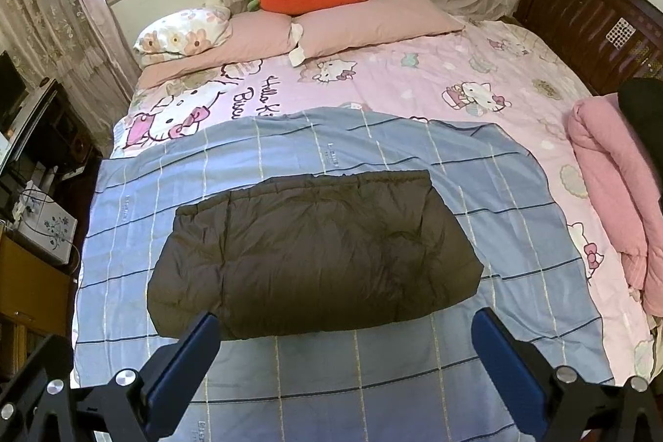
closer to viewer the pink Hello Kitty sheet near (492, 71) vs the dark garment near (304, 253): dark garment
the dark garment near (304, 253) width estimate (mm): 292
dist the dark garment near (304, 253) to the pink Hello Kitty sheet near (492, 71) (mm): 960
